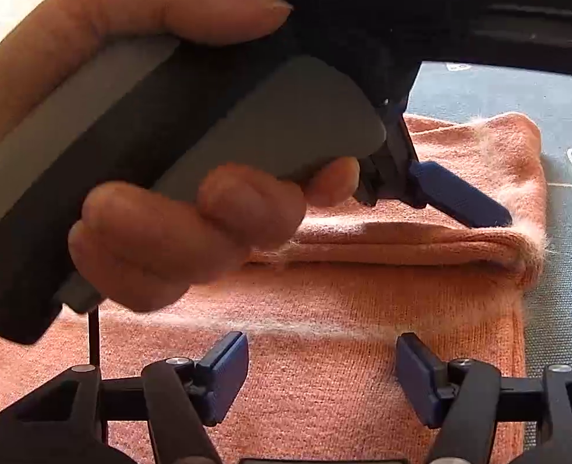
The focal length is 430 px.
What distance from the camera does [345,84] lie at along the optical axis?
106 millimetres

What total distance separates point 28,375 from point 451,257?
236 mm

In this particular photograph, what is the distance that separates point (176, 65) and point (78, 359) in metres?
0.185

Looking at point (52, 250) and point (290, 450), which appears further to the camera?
point (290, 450)

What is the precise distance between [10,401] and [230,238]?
0.198 meters

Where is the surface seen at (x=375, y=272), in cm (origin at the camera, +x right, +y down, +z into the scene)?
(4.1, 1.9, 19.6)

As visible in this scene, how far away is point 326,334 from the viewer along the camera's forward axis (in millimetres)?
177

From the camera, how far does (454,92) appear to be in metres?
0.373

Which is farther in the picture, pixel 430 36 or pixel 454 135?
pixel 454 135

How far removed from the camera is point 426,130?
30.6cm

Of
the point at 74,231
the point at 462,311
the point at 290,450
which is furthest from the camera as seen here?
the point at 462,311

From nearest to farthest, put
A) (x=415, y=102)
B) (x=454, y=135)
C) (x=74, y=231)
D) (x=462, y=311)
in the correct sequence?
1. (x=74, y=231)
2. (x=462, y=311)
3. (x=454, y=135)
4. (x=415, y=102)

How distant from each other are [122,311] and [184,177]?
6.59 inches

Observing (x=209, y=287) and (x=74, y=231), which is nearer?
(x=74, y=231)

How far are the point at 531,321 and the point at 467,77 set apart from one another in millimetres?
326

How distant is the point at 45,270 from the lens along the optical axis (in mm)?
87

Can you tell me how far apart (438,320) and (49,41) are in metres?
0.163

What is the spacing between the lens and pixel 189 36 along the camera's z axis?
0.091 meters

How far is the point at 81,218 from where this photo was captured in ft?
0.278

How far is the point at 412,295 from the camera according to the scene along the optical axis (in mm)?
177

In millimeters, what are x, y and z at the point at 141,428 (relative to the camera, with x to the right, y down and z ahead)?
(-56, 74, 147)

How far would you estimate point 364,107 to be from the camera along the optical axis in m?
0.110

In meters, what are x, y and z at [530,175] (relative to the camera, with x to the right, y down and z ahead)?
(0.135, -0.032, 0.213)
